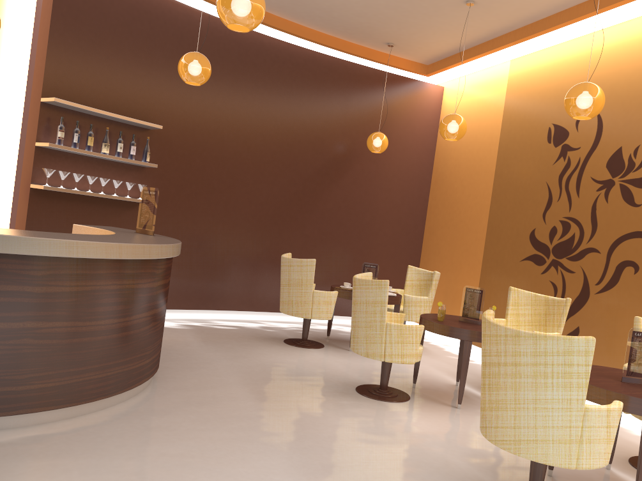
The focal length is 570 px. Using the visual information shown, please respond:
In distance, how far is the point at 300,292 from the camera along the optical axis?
20.4 feet

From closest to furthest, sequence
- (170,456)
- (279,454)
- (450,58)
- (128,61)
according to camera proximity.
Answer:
(170,456) → (279,454) → (128,61) → (450,58)

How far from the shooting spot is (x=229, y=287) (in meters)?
7.56

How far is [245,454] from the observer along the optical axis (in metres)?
3.28

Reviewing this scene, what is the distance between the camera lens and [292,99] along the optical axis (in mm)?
7809

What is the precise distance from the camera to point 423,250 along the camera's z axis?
8.86 meters

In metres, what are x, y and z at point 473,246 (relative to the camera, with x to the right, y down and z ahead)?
(2.07, 0.09, 7.69)

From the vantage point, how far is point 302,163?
796cm

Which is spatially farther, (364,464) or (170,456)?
(364,464)

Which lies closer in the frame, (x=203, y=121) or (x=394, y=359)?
(x=394, y=359)

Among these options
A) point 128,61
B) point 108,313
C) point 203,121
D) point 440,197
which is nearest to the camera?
point 108,313

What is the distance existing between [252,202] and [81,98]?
2485mm

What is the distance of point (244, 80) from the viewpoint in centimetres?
740

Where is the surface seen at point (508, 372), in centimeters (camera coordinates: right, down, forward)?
(96, 67, 289)

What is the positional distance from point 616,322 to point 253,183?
4602mm

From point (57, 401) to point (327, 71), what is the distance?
235 inches

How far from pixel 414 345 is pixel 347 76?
4.82 meters

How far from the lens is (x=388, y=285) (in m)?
4.54

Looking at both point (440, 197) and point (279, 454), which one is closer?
point (279, 454)

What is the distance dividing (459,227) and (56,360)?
5.96 meters

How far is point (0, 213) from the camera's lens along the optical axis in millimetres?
6256

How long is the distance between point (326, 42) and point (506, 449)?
622 centimetres

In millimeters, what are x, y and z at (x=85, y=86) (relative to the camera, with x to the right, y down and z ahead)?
(-2501, -1638, 6039)
